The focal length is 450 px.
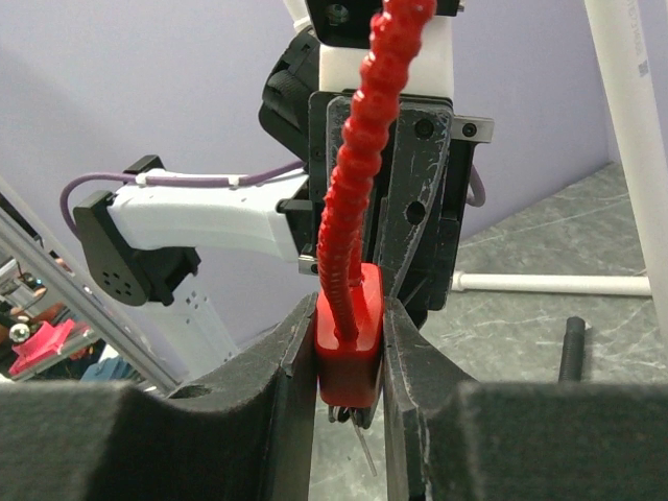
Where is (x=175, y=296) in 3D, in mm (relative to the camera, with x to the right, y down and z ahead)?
(-163, 48, 485)

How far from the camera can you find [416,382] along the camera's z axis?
0.252 feet

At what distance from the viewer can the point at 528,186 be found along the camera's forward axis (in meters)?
0.872

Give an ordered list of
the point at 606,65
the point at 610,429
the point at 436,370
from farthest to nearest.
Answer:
the point at 606,65 > the point at 436,370 > the point at 610,429

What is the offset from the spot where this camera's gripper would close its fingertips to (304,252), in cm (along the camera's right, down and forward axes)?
(-2.7, -1.7, 17.6)

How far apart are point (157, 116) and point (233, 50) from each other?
0.535ft

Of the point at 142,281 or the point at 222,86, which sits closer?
the point at 142,281

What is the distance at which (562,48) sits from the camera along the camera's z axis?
75.5 cm

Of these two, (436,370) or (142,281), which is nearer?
(436,370)

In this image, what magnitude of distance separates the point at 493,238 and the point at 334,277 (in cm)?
80.0

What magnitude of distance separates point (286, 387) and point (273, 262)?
32.10 inches

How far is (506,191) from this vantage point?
0.871m

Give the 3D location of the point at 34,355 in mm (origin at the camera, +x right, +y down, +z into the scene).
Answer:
(-868, 306, 1383)

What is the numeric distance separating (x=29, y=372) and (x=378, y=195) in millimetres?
1544

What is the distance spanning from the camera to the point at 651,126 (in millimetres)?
268

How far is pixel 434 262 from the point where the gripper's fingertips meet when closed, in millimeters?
73

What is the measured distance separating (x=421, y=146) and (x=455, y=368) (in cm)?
11.0

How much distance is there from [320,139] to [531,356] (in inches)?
20.30

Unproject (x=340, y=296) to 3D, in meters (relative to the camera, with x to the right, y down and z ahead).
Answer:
(0.002, 0.010, 0.103)

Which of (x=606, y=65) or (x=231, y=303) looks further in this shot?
(x=231, y=303)

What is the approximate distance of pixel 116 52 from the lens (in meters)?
0.702

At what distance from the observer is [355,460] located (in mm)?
607

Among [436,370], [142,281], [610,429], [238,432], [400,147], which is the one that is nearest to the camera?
[610,429]

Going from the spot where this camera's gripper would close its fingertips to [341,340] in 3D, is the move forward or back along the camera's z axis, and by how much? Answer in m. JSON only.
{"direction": "back", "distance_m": 0.034}

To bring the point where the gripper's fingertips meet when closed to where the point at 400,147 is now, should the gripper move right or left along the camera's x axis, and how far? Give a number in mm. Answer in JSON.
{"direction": "right", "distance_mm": 20}

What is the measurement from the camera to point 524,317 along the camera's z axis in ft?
2.135

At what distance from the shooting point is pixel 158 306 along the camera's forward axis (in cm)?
47.7
